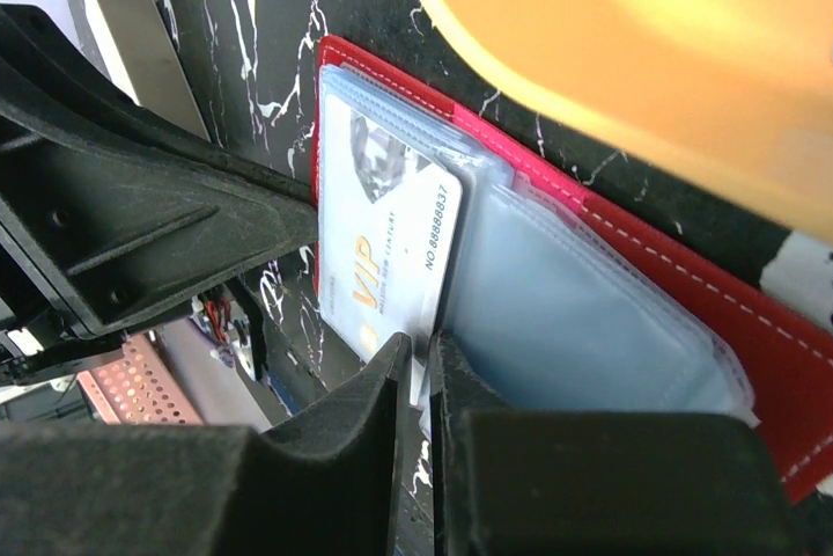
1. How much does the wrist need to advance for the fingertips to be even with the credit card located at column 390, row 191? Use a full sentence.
Along where the gripper points, the separation between its tips and the credit card located at column 390, row 191 is 2.1 cm.
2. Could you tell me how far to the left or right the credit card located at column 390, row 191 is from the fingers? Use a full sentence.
Taken left-right from the claw, the credit card located at column 390, row 191 is located 0.6 cm to the left.
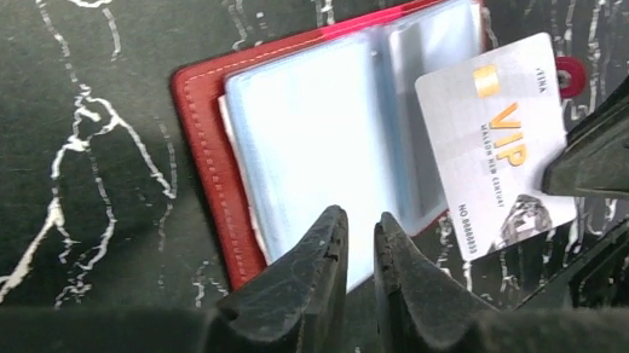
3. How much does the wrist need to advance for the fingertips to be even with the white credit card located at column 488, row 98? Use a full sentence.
Along where the gripper points, the separation between its tips and the white credit card located at column 488, row 98 is 6.2 cm.
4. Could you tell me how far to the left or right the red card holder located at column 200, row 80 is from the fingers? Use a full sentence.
Taken left-right from the claw, the red card holder located at column 200, row 80 is located 4.8 cm to the left.
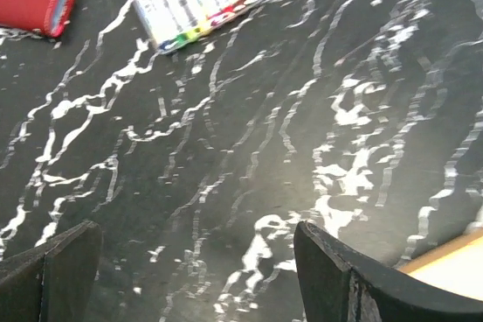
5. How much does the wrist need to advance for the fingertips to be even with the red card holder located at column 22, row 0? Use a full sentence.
Along where the gripper points, the separation between its tips and the red card holder located at column 22, row 0 is 27.3 cm.
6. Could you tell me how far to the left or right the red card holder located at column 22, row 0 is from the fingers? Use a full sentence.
Taken left-right from the claw, the red card holder located at column 22, row 0 is located 16.6 cm to the left.
